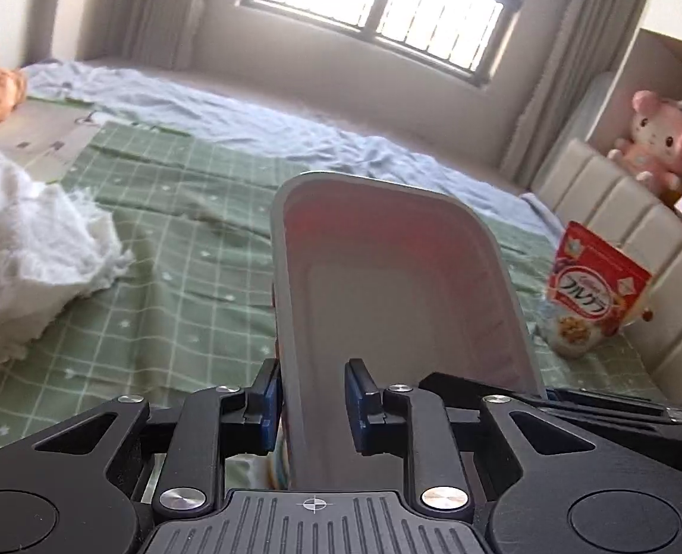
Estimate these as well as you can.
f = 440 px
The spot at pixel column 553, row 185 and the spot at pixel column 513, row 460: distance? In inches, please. 68.0
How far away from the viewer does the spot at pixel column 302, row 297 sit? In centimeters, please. 19.2
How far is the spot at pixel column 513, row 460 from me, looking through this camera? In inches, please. 2.8
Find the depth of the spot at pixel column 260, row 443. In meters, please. 0.096
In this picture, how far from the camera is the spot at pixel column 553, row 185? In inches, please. 61.3
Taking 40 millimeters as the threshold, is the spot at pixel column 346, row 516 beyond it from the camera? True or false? true
